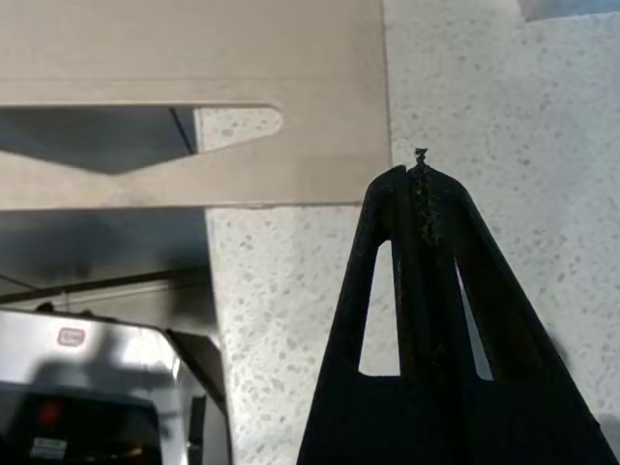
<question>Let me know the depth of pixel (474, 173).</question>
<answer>Roughly 288 millimeters from the viewpoint.</answer>
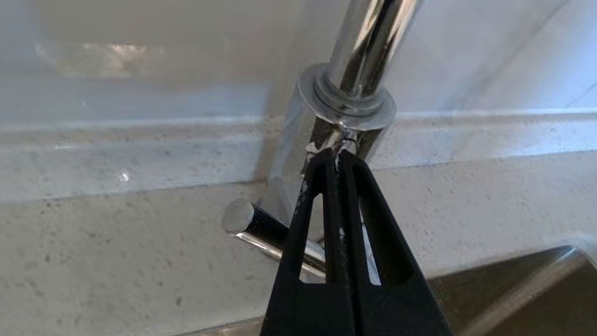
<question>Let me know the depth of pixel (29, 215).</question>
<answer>Roughly 229 millimeters from the viewpoint.</answer>
